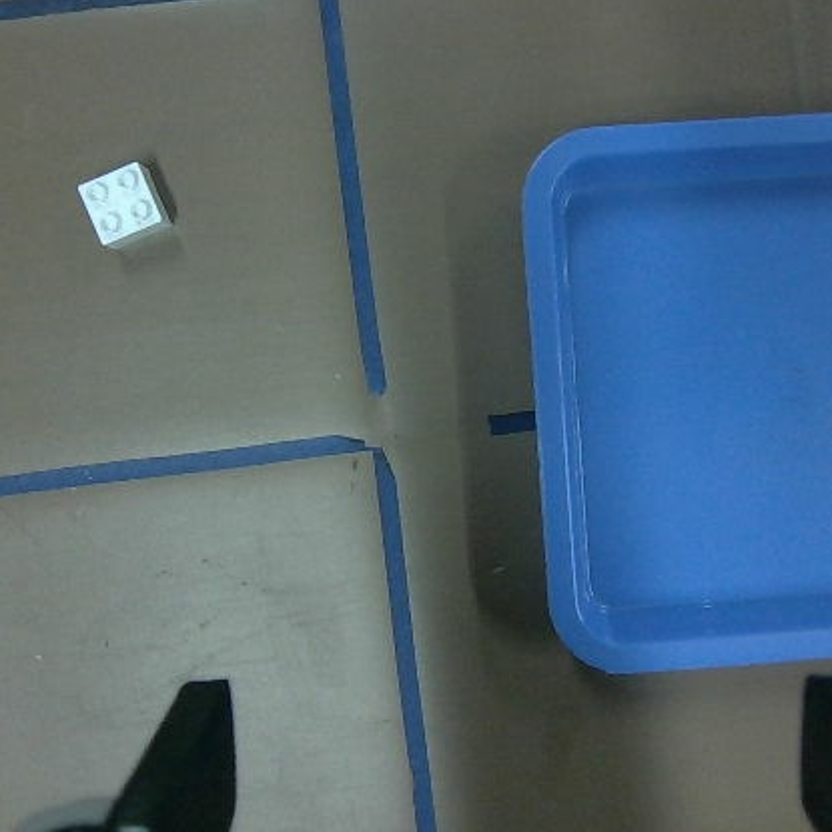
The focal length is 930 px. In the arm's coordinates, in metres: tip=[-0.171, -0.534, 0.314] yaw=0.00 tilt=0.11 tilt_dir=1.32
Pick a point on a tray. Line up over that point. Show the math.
Tray: at (550, 474)
Going straight down, the gripper lands at: (458, 465)
Offset right in the image ~ 0.044 m
Offset up in the image ~ -0.001 m
Image right, in the arm's axes = (cos(yaw), sin(yaw)) = (cos(0.00), sin(0.00)) = (1.000, 0.000)
Image up, in the arm's axes = (-sin(yaw), cos(yaw)) = (0.000, 1.000)
Move = offset right * image right + offset up * image up = 0.044 * (1.000, 0.000) + (-0.001) * (0.000, 1.000) = (0.044, -0.001) m
New position = tip + move = (-0.171, -0.534) + (0.044, -0.001) = (-0.127, -0.535) m
Length of the move = sqrt(0.044**2 + (-0.001)**2) = 0.044 m
Lined up to begin with (within 0.02 m)? 0.044 >= 0.02, so no
